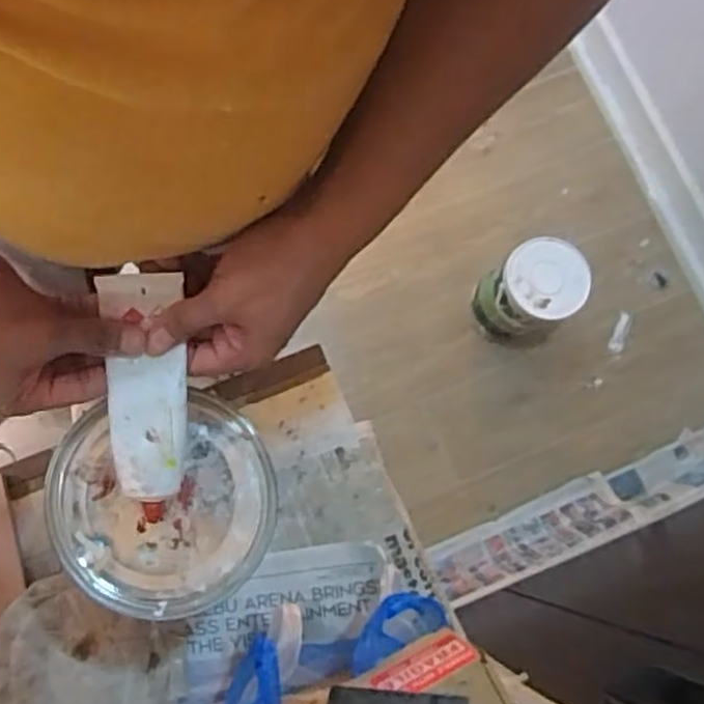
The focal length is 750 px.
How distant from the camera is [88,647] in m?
0.65

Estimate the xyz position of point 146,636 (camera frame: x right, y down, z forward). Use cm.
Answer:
(-19.2, 26.4, 66.6)

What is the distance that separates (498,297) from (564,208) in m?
0.37

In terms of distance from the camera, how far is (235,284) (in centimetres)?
41.8

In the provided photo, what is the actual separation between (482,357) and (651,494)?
48.5 centimetres

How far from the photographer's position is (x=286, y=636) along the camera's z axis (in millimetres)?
594

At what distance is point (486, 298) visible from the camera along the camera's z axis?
1832mm

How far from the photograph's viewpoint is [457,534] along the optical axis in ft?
5.85

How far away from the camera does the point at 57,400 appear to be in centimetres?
43.6

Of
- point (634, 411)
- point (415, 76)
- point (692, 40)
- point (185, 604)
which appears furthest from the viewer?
point (634, 411)

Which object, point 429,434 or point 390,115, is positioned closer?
point 390,115

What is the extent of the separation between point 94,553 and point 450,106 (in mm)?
356

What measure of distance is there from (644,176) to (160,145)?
6.215 feet

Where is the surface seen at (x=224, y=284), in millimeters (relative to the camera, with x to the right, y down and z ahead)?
(-75, -38, 420)

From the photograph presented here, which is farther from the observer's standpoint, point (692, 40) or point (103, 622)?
point (692, 40)

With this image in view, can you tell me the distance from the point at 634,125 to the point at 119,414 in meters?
1.80

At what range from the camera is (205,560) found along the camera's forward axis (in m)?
0.51

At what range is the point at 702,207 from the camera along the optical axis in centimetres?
194.8

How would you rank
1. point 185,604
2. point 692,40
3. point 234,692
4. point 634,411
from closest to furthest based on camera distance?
point 185,604
point 234,692
point 692,40
point 634,411

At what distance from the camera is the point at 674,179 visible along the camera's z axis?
1968 millimetres

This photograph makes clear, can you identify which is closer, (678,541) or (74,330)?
(74,330)

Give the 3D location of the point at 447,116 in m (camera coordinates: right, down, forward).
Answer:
(0.045, -0.120, 0.398)

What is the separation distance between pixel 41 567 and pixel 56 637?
6.9cm
